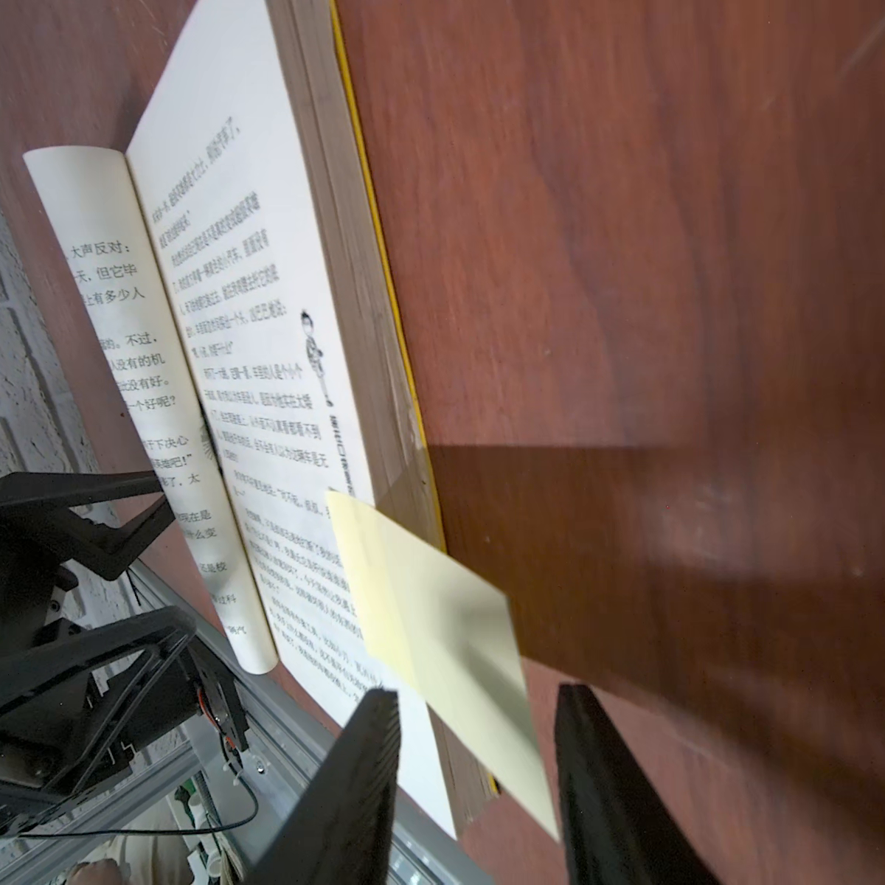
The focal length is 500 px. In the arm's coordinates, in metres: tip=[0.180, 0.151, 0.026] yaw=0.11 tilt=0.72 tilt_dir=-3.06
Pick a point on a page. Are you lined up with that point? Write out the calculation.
Page: pixel (79, 176)
Spot straight below the gripper: (560, 635)
Error right in the image ≈ -0.193 m
Error up in the image ≈ 0.087 m
Image right, in the arm's axes = (cos(yaw), sin(yaw)) = (cos(0.11), sin(0.11)) = (0.994, 0.110)
Image up, in the arm's axes = (-sin(yaw), cos(yaw)) = (-0.110, 0.994)
Move = error right × image right + error up × image up = -0.193 × (0.994, 0.110) + 0.087 × (-0.110, 0.994) = (-0.201, 0.065) m
New position = tip + move = (0.180, 0.151) + (-0.201, 0.065) = (-0.021, 0.216) m
Distance to move = √((-0.201)² + 0.065²) = 0.211 m
Lined up (within 0.02 m)? 0.211 ≥ 0.02, so no
